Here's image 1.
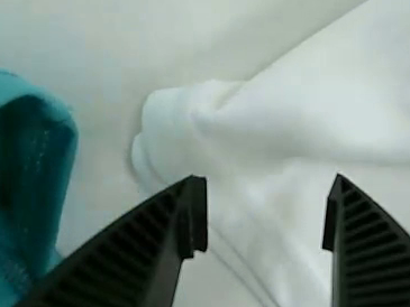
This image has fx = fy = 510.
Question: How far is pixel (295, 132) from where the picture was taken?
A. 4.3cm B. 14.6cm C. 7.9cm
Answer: B

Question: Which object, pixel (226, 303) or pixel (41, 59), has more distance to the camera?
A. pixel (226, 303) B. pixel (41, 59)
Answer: A

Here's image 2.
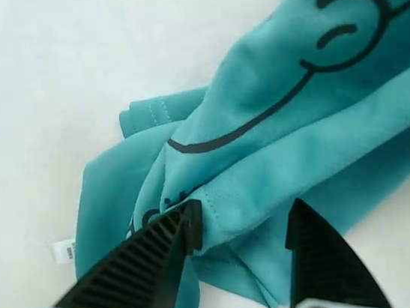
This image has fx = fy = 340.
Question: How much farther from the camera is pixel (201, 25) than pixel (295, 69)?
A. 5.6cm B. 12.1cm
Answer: A

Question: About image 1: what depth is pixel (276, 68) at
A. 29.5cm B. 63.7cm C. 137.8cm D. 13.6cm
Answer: D

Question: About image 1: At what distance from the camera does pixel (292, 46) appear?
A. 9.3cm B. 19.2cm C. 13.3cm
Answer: C

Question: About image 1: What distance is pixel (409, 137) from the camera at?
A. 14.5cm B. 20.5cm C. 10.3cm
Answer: A

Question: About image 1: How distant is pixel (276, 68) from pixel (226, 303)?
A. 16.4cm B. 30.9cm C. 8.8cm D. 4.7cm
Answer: C

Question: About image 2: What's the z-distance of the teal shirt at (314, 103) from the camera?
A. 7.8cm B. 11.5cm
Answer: B

